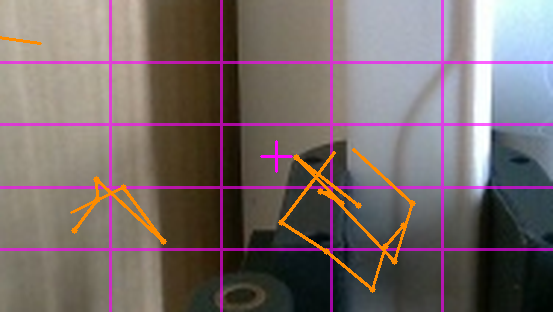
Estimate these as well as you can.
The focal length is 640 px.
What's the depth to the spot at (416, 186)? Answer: 8.2 cm
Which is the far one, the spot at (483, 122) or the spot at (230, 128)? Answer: the spot at (230, 128)
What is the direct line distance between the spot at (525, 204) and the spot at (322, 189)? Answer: 2.6 cm
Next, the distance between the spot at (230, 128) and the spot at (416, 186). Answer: 6.9 cm
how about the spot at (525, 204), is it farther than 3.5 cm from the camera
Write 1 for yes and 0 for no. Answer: 1
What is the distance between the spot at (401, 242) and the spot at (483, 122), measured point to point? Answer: 1.9 cm
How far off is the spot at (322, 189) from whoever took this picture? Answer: 8.4 cm
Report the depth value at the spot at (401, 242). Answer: 8.4 cm
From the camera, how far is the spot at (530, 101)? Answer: 9.7 cm
